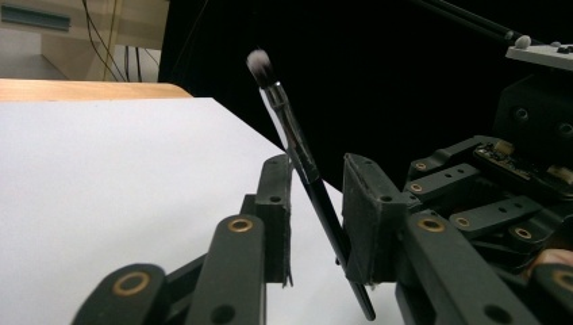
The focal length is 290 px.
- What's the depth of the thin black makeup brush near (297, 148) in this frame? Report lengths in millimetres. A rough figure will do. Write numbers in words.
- Eighty-nine millimetres.
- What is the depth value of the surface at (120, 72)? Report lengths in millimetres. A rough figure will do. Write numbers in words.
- One thousand six hundred six millimetres.
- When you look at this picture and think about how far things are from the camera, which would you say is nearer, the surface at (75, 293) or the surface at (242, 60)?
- The surface at (75, 293).
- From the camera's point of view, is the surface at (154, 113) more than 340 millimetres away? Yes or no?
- Yes.
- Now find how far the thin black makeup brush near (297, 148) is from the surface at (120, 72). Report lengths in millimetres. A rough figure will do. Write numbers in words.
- One thousand eight hundred forty millimetres.
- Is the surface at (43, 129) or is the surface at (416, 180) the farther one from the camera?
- The surface at (43, 129).
